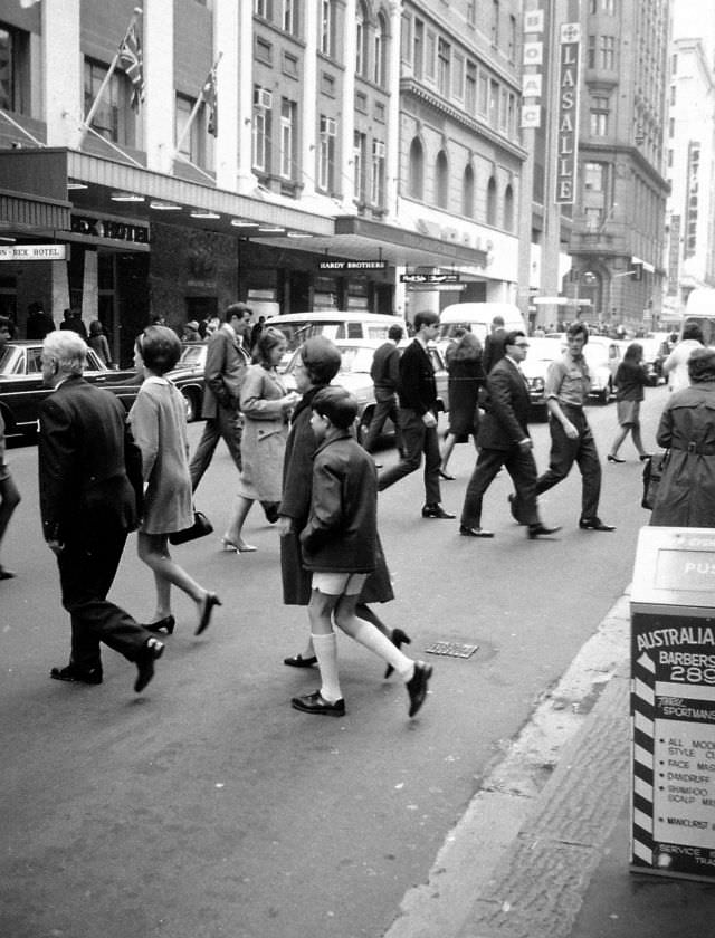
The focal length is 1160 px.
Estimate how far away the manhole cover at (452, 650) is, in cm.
655.5
